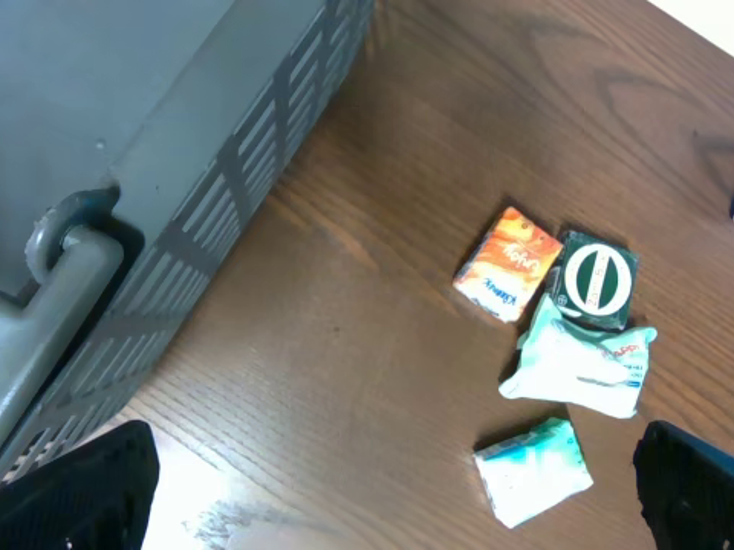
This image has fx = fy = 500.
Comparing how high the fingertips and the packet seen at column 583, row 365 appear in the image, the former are lower.
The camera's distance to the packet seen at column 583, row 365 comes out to 36.5 cm.
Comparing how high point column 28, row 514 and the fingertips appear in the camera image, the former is lower.
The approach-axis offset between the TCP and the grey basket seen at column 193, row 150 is 3.8 cm.
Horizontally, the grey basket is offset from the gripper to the left.
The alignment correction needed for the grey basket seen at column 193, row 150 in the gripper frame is 4.3 cm to the left and 4.9 cm up.
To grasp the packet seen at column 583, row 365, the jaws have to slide right.
